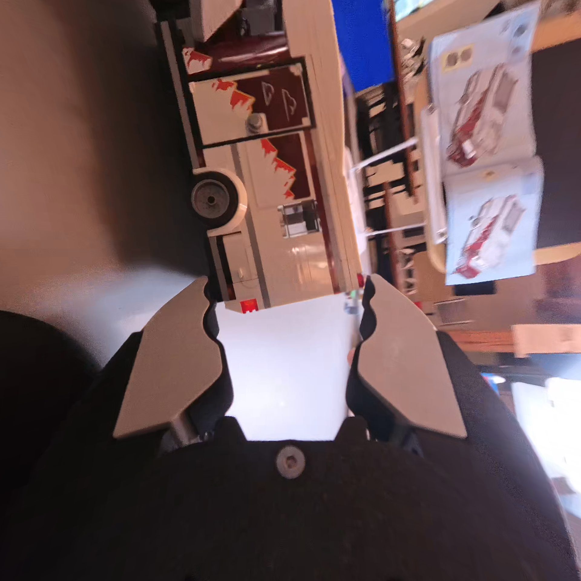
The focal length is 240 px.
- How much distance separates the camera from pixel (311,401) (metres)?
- About 0.280m.
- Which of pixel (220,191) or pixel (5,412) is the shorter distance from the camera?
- Pixel (5,412).
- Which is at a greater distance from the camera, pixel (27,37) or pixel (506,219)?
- Pixel (506,219).
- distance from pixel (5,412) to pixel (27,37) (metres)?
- About 0.141m.
